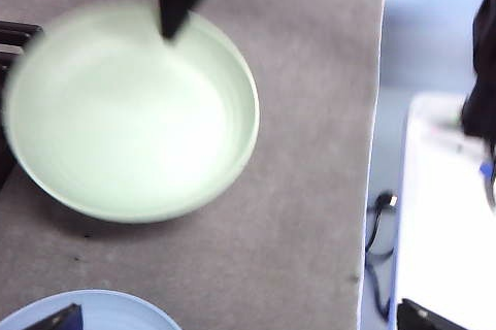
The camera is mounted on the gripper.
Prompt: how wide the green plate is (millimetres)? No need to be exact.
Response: I'd estimate 210 mm.

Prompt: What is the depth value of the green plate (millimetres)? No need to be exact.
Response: About 422 mm from the camera.

